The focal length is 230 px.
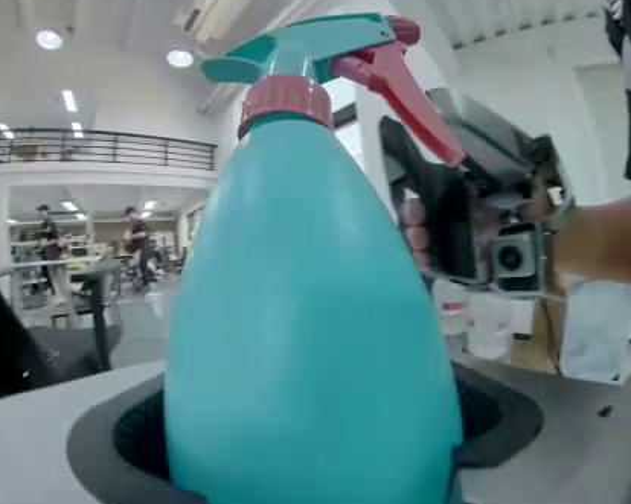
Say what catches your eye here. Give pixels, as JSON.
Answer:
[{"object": "teal egg-shaped plastic spray bottle", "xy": [310, 361]}]

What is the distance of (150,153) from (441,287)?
20.956 feet

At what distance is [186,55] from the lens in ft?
11.720

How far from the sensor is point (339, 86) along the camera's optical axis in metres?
3.205

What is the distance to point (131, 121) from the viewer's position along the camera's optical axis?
4105mm

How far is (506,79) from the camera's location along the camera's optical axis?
1437 millimetres

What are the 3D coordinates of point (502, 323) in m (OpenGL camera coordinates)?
(1.231, -0.481, -1.244)

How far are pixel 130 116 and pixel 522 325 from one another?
7718 millimetres

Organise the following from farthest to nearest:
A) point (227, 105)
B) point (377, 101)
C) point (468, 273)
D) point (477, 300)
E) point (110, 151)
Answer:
point (227, 105)
point (110, 151)
point (377, 101)
point (477, 300)
point (468, 273)

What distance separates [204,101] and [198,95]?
0.240 metres

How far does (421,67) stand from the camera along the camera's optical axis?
2000mm

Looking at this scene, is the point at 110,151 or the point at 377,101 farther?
the point at 110,151

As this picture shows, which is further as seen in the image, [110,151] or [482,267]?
[110,151]

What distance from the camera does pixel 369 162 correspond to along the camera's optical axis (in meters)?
2.675

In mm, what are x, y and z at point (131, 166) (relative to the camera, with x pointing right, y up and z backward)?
(-4255, 1957, -4307)

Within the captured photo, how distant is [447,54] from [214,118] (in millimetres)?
6091

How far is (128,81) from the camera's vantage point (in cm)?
377.0

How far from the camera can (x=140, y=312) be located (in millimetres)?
2550
